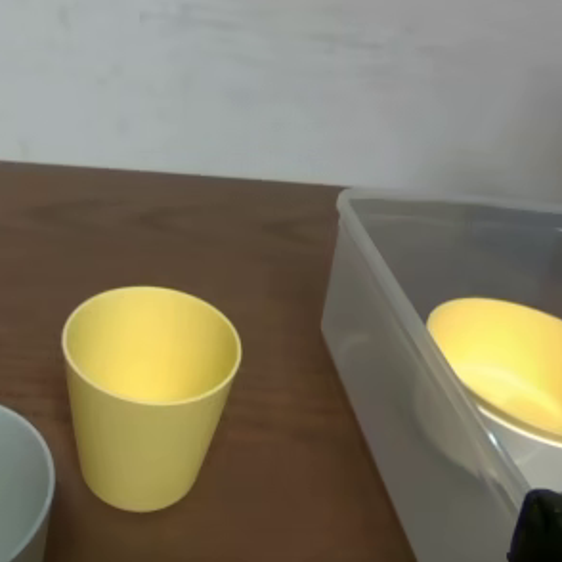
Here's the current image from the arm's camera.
Where would you grab the yellow cup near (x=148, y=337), its left or right side, to pull it out toward the nearest side edge of the image?
Left

To set a cup down as far from the yellow cup as possible, which side of the image should it go on, right or left?
Right

